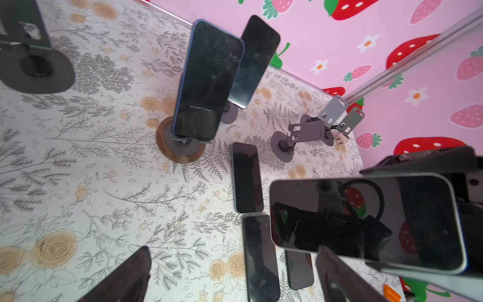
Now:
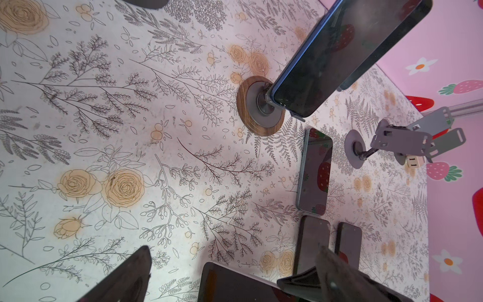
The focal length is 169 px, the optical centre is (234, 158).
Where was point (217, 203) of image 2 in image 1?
[155, 233]
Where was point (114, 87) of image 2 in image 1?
[32, 165]
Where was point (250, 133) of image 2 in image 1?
[175, 164]
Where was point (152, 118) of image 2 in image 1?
[75, 180]
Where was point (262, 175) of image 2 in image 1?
[195, 196]
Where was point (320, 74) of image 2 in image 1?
[203, 108]
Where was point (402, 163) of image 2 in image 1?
[331, 144]
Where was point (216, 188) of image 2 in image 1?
[151, 220]
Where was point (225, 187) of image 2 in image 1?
[159, 217]
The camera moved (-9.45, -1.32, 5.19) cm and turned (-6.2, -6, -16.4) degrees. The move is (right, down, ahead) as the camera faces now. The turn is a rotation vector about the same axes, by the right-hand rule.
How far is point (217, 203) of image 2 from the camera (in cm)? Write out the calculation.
Same point in image 1: (155, 233)
Lens distortion: small
Without the rotation = (155, 233) rotated by (6.2, 6, 16.4) degrees = (164, 189)
Disparity in x = 164 - 217 = -53 px
Pixels from centre = 164 - 234 = -70 px
Depth = (focal length * move right - pixels from centre * move ahead) / disparity = (169 * (-9.45) - (-70) * 5.19) / (-53) = (-1597.05 - (-363.3)) / (-53) = -1233.75 / (-53) = 23.3 cm
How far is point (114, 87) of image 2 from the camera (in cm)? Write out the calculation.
Same point in image 1: (32, 165)
Lens distortion: small
Without the rotation = (32, 165) rotated by (6.2, 6, 16.4) degrees = (75, 97)
Disparity in x = 75 - 114 = -39 px
Pixels from centre = 75 - 234 = -159 px
Depth = (focal length * move right - pixels from centre * move ahead) / disparity = (169 * (-9.45) - (-159) * 5.19) / (-39) = (-1597.05 - (-825.21)) / (-39) = -771.84 / (-39) = 19.8 cm
